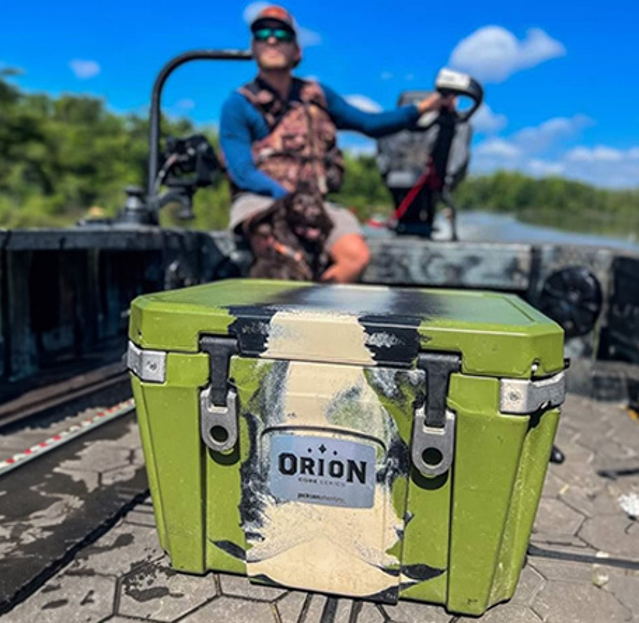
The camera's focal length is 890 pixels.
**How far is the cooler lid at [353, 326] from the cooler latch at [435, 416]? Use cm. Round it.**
17cm

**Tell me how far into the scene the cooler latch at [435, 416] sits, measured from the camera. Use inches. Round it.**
48in

